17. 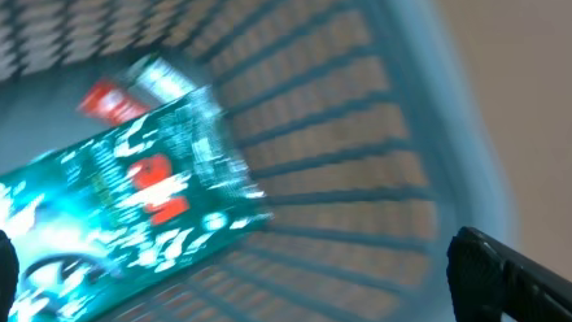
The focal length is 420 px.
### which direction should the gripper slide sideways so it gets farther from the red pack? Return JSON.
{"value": "right"}

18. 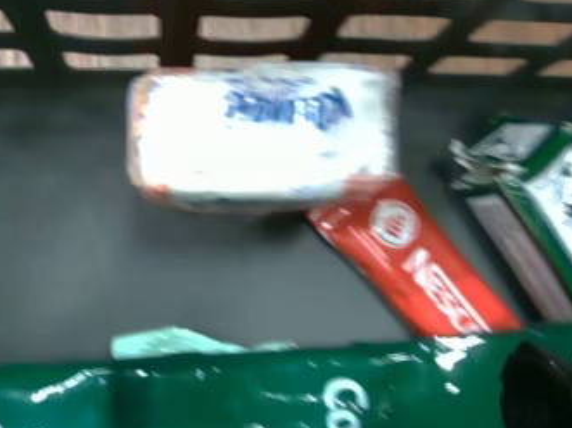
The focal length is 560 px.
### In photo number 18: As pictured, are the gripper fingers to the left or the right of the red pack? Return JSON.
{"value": "left"}

